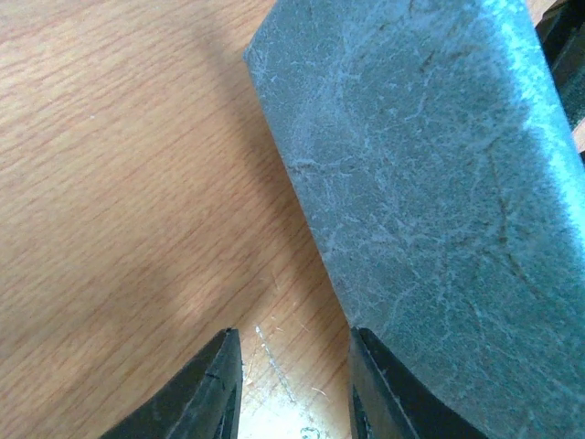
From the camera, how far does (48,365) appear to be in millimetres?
93

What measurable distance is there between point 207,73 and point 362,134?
2.75 inches

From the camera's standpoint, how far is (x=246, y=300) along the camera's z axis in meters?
0.118

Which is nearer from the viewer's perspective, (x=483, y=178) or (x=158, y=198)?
(x=483, y=178)

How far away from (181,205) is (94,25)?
6.2cm

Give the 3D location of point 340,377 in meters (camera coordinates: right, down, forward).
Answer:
(0.018, 0.057, 0.129)

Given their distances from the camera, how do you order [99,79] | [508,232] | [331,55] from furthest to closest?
1. [99,79]
2. [331,55]
3. [508,232]

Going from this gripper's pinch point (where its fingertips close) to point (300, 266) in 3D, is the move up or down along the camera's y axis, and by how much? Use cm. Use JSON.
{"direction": "up", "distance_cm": 1.8}

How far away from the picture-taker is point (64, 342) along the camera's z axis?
3.75 inches

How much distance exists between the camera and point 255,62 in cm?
10.9

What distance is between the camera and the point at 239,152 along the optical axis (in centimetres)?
12.5

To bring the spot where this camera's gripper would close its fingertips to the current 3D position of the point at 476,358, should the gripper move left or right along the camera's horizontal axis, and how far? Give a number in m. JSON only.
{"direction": "right", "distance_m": 0.039}

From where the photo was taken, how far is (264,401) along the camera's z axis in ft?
0.380

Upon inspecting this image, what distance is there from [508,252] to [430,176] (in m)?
0.019

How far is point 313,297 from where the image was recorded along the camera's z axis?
0.129 m

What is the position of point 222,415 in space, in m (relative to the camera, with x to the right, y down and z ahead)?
(-0.015, 0.044, 0.080)

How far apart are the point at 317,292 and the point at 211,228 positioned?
1.76 inches

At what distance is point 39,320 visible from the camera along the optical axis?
94 millimetres

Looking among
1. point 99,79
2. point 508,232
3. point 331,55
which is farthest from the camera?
point 99,79

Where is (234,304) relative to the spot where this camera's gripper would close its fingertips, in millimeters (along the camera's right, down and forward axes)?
(-19, -8, 21)

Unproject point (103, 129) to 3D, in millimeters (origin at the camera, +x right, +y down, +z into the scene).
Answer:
(-56, -28, 107)

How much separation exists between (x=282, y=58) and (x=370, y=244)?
0.056m

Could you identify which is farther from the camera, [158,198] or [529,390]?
[158,198]

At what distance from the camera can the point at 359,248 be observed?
9.5 centimetres

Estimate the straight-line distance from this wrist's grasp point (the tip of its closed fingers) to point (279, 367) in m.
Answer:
0.029

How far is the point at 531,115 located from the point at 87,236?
108 mm

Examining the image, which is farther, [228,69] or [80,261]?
[228,69]
